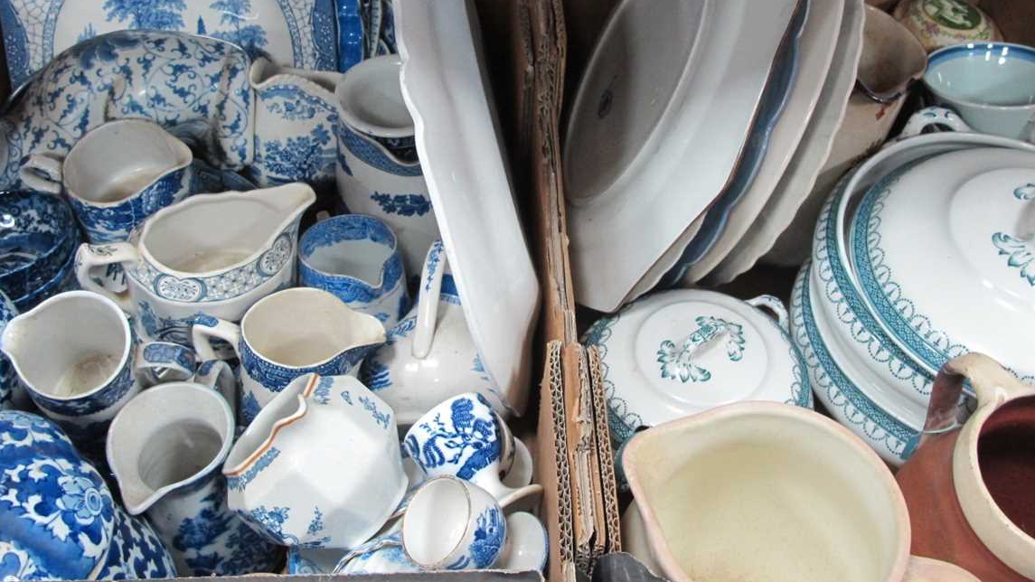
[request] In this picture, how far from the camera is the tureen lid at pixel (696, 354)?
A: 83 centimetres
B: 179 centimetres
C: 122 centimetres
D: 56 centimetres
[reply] A
